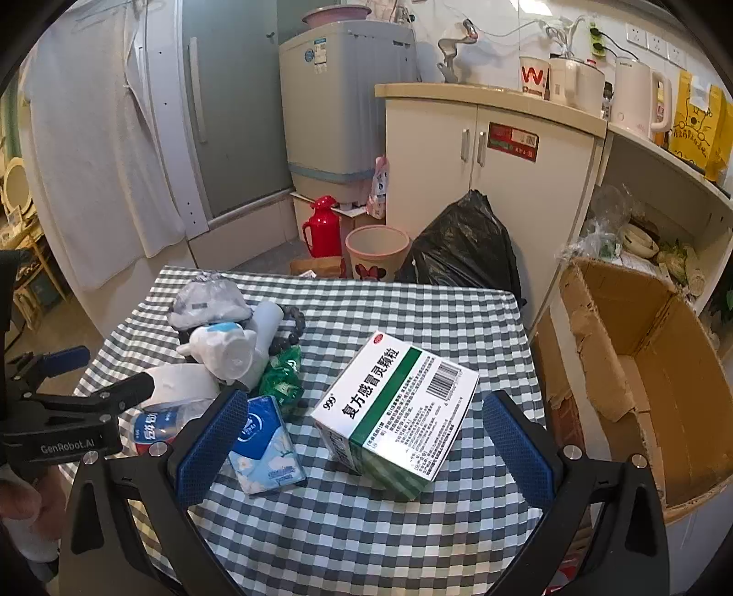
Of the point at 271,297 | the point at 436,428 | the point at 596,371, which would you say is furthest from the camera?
the point at 271,297

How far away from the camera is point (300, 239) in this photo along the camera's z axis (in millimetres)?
1522

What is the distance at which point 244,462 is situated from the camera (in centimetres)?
17.8

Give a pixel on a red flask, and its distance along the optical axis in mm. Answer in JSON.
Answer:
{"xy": [323, 226], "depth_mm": 1037}

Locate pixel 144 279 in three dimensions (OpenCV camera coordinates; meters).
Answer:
(-0.997, -0.127, 0.987)

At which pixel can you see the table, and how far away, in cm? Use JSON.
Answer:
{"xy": [367, 527], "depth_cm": 16.6}

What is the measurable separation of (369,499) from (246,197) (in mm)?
1382

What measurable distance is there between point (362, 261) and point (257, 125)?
835 millimetres

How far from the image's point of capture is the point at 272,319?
11.32 inches

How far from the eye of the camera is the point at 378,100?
33.71 inches

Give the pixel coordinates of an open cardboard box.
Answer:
(641, 366)

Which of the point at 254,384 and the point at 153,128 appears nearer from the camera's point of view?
the point at 254,384

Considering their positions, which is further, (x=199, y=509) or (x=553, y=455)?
(x=199, y=509)

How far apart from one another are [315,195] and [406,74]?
2.241 ft

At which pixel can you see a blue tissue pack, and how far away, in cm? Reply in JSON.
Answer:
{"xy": [266, 445], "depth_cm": 18.9}

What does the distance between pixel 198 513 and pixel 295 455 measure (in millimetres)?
113

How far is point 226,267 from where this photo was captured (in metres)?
1.326

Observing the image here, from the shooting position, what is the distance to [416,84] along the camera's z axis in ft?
2.160

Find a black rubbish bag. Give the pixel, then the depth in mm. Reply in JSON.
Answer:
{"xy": [463, 248], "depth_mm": 742}

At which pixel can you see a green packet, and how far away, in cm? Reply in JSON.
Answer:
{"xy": [285, 381], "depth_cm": 24.0}

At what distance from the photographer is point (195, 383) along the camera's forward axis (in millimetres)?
191

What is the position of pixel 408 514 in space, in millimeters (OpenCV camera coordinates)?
(33, 158, 174)

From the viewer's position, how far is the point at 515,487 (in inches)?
6.78
